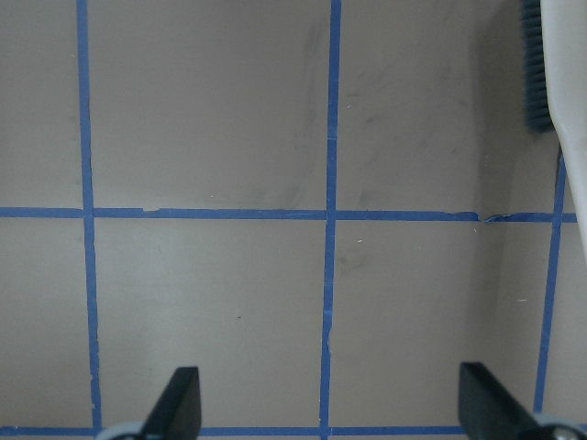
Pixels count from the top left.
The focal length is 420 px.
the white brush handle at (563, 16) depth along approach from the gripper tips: 22 cm
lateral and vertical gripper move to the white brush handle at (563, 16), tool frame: Right by 22 cm, up by 22 cm
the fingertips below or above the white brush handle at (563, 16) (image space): Below
